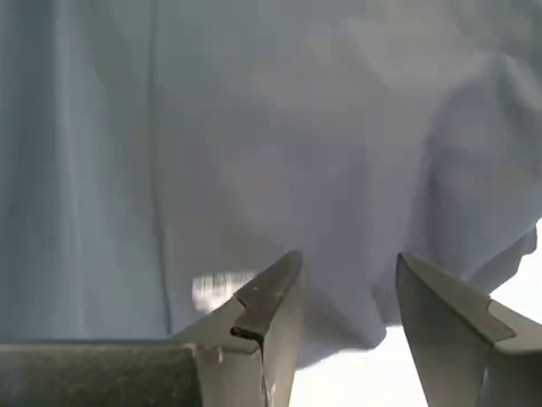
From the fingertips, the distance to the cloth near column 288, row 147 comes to 11 cm.
